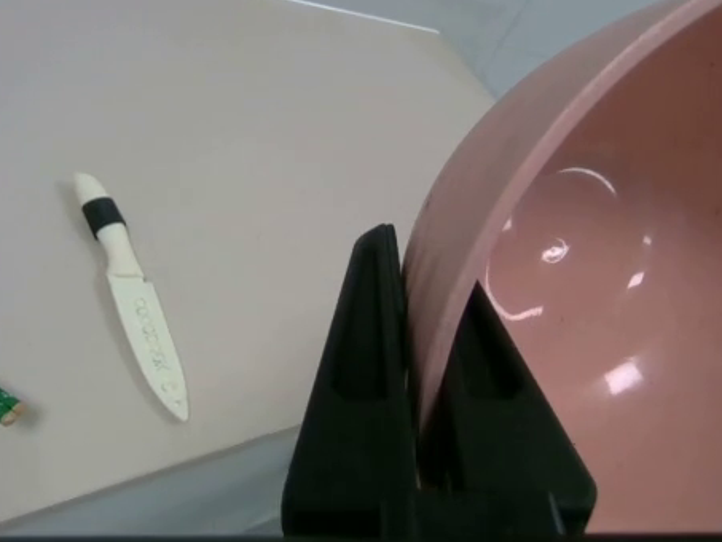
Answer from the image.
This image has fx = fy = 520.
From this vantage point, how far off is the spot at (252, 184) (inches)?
19.4 inches
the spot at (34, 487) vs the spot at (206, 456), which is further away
the spot at (206, 456)
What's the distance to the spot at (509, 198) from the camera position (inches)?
3.0 inches
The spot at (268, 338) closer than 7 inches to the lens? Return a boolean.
false
